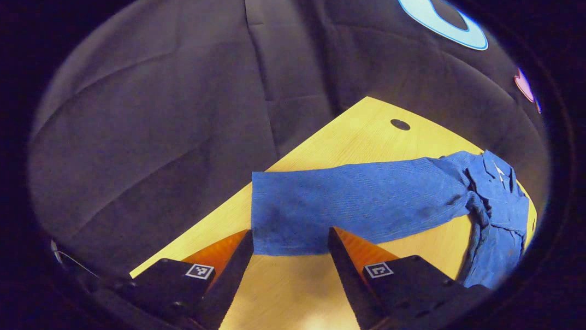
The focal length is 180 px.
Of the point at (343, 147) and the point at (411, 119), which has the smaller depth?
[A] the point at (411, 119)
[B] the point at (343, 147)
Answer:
[B]
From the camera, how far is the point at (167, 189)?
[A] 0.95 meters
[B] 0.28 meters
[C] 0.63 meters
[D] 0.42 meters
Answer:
[D]
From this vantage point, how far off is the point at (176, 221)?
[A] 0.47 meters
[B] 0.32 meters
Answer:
[A]
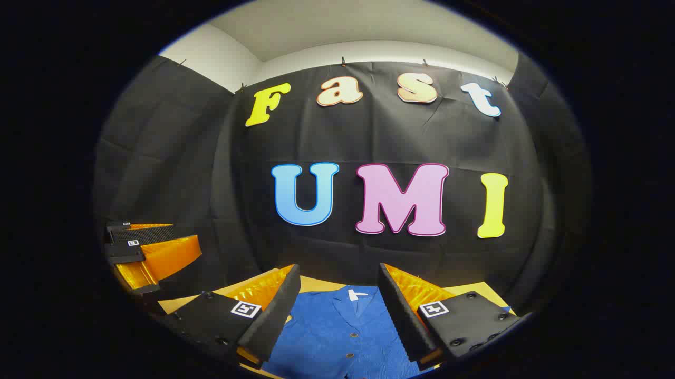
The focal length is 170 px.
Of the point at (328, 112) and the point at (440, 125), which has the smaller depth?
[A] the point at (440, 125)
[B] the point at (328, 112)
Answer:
[A]
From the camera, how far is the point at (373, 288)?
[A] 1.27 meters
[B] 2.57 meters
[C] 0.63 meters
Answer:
[C]
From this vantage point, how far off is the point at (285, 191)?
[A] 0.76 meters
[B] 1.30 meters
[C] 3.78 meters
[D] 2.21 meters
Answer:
[A]
